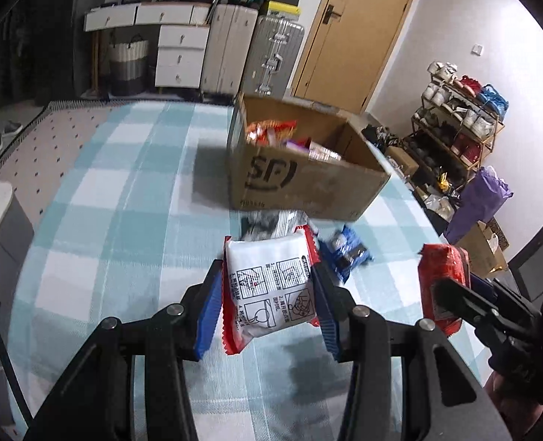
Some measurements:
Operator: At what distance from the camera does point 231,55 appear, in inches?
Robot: 49.2 inches or so.
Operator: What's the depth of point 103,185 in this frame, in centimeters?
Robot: Looks like 25.3 centimeters.
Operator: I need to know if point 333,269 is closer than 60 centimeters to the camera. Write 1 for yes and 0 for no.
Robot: 1
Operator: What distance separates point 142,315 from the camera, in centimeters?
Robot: Close to 17.7 centimeters.
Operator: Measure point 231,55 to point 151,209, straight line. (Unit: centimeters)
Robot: Around 149.2 centimeters.
